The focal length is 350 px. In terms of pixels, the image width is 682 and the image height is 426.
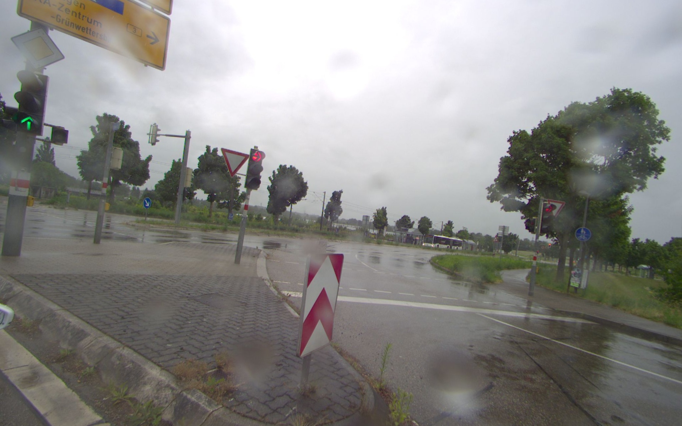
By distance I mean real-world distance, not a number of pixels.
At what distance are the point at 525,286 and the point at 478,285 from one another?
2972 millimetres

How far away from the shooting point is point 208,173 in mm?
42731

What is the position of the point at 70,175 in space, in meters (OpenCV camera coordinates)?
(-5.69, -0.94, 7.34)

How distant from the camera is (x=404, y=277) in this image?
1345 centimetres

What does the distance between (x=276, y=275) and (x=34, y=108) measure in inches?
239

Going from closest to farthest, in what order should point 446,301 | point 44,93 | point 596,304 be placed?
point 44,93, point 446,301, point 596,304

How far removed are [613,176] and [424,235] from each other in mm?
62907

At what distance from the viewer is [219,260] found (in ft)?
33.6

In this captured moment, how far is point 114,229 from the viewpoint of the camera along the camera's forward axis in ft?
51.4

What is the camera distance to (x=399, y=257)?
2403cm

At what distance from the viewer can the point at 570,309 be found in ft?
36.8

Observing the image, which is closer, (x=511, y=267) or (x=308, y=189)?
(x=511, y=267)

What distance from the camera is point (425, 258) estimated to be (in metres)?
27.5

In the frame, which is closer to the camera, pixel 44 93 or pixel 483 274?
pixel 44 93

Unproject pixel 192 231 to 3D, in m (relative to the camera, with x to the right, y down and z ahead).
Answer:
(-8.73, 0.48, 20.43)

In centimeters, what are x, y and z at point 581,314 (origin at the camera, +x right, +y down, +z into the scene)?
(709, 262, 1039)

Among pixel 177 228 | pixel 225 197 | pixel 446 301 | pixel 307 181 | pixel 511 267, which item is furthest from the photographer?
pixel 225 197

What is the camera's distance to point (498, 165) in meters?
20.0

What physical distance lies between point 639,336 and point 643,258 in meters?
87.3

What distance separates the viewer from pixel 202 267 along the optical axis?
29.3 feet

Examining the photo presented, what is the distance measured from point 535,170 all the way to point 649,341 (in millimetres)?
12076

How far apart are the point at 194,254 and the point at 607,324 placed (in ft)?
39.6

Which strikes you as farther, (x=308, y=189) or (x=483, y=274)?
(x=308, y=189)
